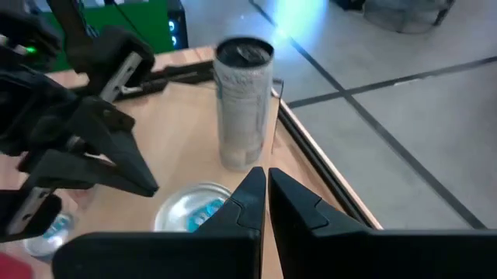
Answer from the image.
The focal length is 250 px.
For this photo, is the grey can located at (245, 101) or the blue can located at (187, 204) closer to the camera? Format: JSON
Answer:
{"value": "blue can"}
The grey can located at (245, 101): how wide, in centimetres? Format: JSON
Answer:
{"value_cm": 5.2}
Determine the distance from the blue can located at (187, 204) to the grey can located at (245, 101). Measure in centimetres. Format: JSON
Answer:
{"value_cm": 11.6}
